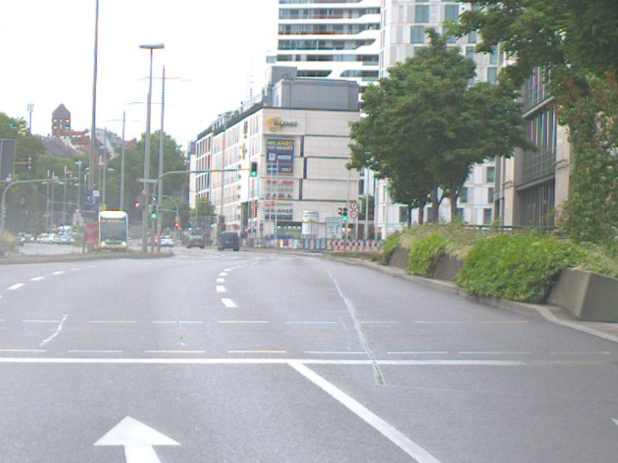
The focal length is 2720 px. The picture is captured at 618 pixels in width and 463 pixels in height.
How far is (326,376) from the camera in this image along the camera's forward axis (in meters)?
20.5

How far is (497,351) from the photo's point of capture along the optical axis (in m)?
23.9

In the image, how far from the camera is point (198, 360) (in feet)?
73.2

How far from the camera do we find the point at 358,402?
719 inches

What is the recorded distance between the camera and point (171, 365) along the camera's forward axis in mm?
21922

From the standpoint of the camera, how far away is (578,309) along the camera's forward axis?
98.1 feet

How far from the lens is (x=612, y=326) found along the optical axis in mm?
27709

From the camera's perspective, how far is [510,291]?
112ft
